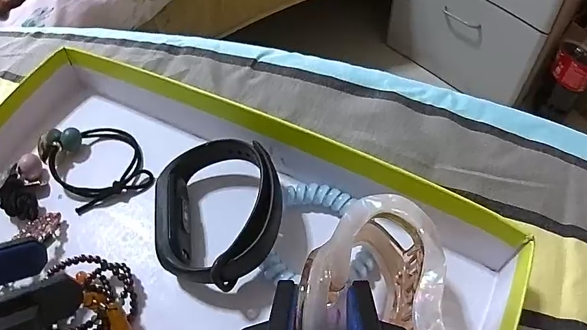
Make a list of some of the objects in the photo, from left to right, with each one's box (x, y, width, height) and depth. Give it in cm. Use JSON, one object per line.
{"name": "black fitness band", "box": [47, 127, 107, 88], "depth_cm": 18.6}
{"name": "black fitness band", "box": [155, 139, 128, 153], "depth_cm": 14.5}
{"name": "blue spiral hair tie", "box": [261, 183, 115, 99], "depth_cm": 17.9}

